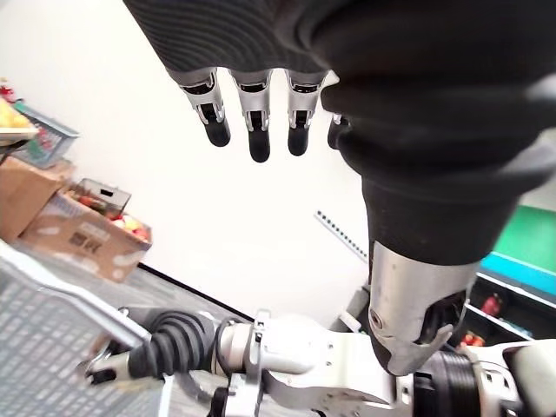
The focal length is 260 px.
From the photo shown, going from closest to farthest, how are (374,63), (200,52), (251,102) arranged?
(374,63) → (200,52) → (251,102)

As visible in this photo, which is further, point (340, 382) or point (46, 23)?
point (46, 23)

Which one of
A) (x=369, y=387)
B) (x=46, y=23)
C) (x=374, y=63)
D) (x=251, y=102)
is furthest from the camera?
(x=46, y=23)

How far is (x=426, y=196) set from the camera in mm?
66

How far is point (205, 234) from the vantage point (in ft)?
6.00

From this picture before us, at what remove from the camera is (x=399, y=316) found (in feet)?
0.36

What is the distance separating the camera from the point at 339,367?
0.22 metres

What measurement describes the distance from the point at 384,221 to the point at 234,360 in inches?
7.90

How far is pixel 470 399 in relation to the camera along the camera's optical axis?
19.5 centimetres

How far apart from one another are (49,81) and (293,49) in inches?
74.38

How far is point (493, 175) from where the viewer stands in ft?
0.20

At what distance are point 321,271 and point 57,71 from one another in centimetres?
210.1

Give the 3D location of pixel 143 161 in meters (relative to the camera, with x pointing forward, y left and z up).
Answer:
(1.588, 0.853, 0.334)

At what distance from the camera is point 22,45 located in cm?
127.6

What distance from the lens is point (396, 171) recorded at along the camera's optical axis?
6.6 cm

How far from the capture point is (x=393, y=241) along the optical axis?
0.09 m

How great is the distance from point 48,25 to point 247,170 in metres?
1.23

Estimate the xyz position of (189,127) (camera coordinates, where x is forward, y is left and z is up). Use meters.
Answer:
(1.608, 0.584, 0.545)

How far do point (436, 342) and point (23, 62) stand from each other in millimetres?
2001

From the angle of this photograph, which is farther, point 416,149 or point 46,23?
point 46,23

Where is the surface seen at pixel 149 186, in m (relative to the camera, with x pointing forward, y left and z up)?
(1.637, 0.842, 0.188)

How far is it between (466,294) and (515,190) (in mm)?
56

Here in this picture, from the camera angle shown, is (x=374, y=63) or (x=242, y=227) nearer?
(x=374, y=63)
